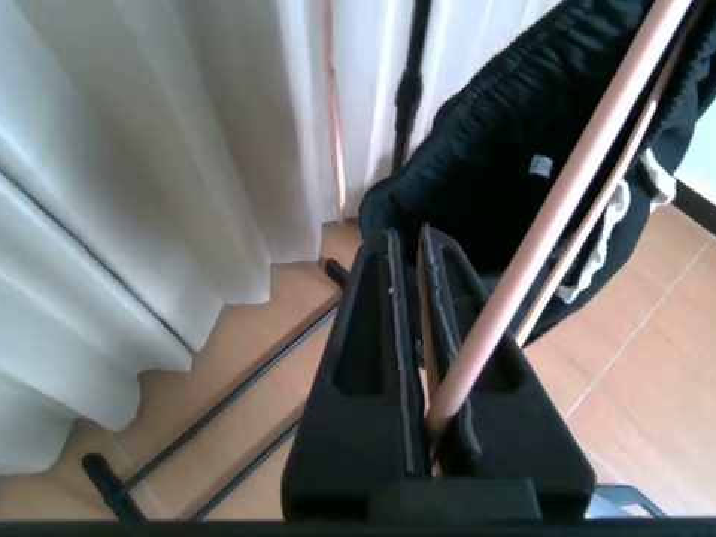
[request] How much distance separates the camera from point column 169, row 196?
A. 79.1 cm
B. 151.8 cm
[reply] A
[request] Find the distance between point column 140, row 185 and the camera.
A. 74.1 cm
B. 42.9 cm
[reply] A
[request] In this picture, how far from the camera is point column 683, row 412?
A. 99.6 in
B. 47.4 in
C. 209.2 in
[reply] B
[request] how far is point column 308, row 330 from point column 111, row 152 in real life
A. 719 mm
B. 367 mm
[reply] A
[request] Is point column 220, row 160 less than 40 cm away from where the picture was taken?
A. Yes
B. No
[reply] B
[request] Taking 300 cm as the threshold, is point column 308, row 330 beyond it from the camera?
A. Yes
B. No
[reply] B
